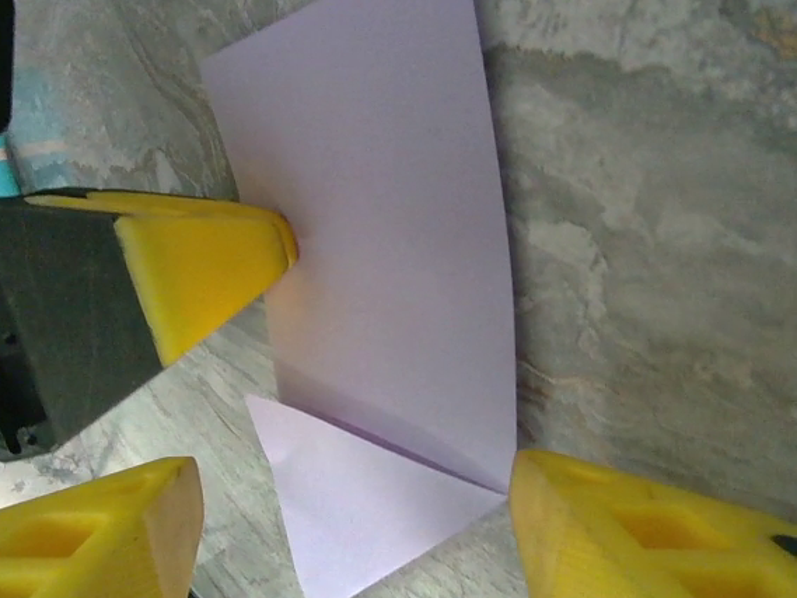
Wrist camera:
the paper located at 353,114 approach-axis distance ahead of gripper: 55 mm.
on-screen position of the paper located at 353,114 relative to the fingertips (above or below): Above.
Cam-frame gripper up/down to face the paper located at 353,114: Up.
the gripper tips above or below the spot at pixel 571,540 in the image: Above.
